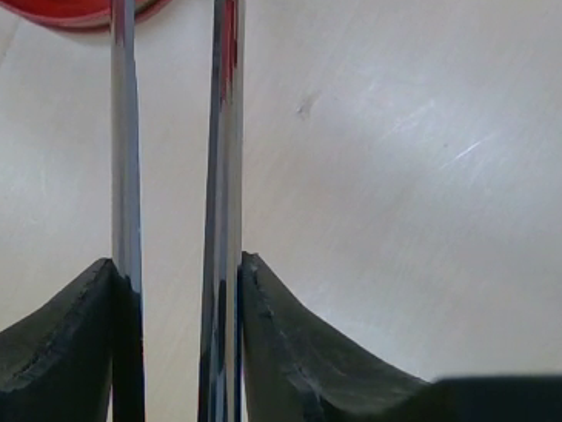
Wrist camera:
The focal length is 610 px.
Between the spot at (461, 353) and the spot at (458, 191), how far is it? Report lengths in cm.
7.7 cm
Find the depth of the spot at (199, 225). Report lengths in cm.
28.8 cm
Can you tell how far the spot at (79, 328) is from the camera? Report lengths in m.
0.095 m
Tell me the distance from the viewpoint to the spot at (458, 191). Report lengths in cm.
28.7 cm
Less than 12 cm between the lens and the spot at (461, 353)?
Nope
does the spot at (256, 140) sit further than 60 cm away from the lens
Nope
